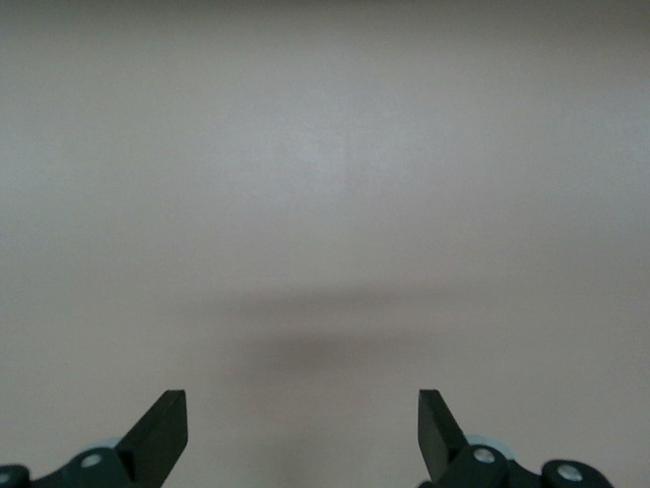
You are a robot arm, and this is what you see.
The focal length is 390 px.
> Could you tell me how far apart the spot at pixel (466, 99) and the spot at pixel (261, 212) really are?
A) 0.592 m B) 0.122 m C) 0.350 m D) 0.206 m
C) 0.350 m
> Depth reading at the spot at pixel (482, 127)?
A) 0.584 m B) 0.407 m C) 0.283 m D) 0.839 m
A) 0.584 m
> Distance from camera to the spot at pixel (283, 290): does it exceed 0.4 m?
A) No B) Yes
B) Yes
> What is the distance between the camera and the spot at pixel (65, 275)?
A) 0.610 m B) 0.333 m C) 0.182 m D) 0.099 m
A) 0.610 m
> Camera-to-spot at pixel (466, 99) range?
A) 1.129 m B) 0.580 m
B) 0.580 m
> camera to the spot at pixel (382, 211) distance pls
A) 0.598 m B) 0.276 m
A) 0.598 m
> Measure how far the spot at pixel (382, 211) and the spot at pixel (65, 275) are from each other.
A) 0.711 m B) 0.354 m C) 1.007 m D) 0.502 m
D) 0.502 m
